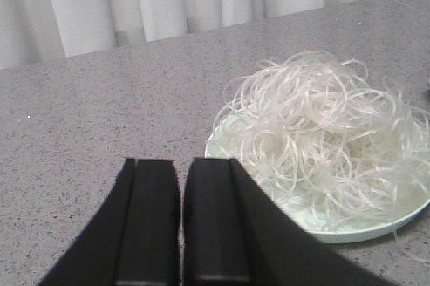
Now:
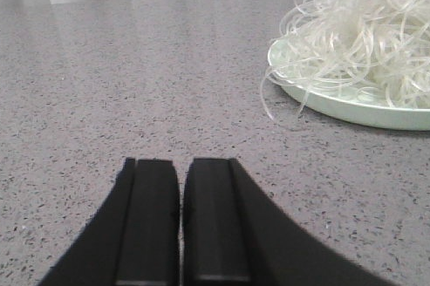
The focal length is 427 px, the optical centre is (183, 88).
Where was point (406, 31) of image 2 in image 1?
[325, 146]
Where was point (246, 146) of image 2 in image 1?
hidden
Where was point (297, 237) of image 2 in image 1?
on the gripper
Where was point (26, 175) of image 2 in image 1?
out of view
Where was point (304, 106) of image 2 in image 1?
hidden
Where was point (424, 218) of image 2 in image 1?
out of view
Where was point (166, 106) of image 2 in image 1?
hidden
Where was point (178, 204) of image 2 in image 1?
on the gripper
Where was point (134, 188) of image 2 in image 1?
on the gripper
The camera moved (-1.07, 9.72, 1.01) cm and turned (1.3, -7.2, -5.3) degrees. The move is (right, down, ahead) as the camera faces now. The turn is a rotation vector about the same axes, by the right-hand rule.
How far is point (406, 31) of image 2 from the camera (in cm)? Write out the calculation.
In image 1: (325, 146)
Lens distortion: small
Without the rotation = (325, 146) rotated by (-1.3, 7.2, 5.3) degrees = (381, 175)
Disparity in y = 175 - 31 = 144 px
Pixels from centre = 175 - 88 = 87 px
Depth = (focal length × move down - pixels from centre × move ahead) / disparity = (427 × 9.72 - 87 × 1.01) / 144 = (4150.44 - 87.87) / 144 = 4062.57 / 144 = 28.2 cm
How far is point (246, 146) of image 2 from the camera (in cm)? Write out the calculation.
In image 1: hidden, so can't triangulate
Depth by eye ≈ 27.2 cm
